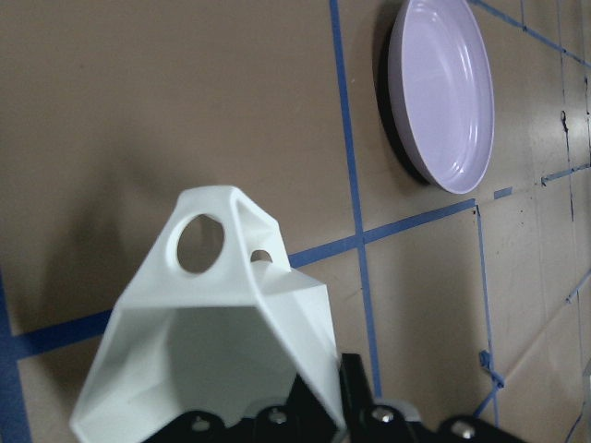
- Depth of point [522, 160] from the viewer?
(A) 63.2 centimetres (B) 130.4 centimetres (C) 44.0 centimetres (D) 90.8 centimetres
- A
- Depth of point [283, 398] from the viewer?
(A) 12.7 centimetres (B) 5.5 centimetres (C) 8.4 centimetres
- A
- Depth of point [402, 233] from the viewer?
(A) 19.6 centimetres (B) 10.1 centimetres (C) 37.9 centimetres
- C
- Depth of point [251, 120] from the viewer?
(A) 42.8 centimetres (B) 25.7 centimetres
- B
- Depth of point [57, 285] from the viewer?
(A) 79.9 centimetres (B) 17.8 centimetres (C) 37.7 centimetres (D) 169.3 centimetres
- B
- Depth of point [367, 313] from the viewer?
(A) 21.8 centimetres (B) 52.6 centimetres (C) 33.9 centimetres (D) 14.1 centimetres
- C
